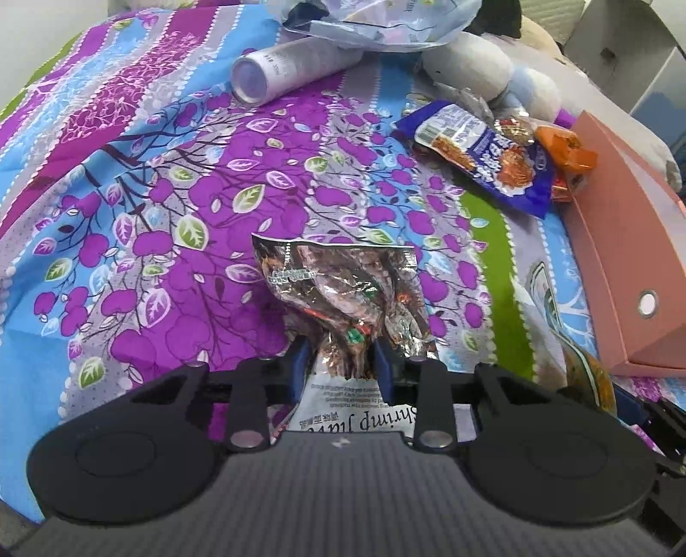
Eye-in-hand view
What's the depth of the white tube at (x=292, y=69) in this frame?
Answer: 28 centimeters
What's the depth of pixel (x=493, y=263) in this frame?
Answer: 25 centimeters
What's the depth of pixel (x=260, y=391) in this frame?
Answer: 8 centimeters
What's the depth of pixel (x=248, y=58) in this frame?
Answer: 25 centimeters
